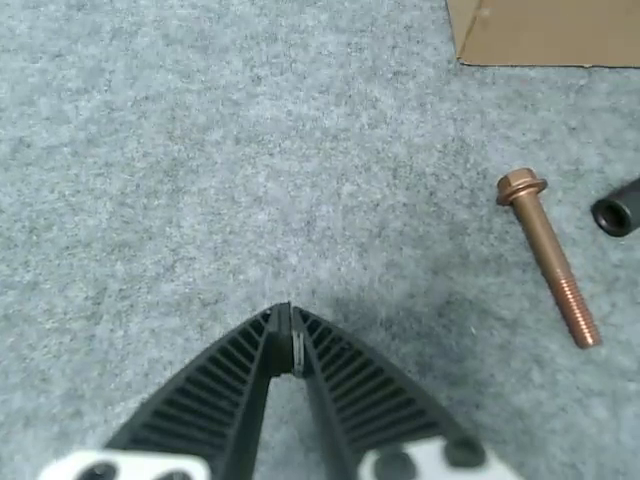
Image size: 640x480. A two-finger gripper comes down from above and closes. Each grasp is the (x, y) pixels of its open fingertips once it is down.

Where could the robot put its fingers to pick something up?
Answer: [[503, 242], [576, 236]]

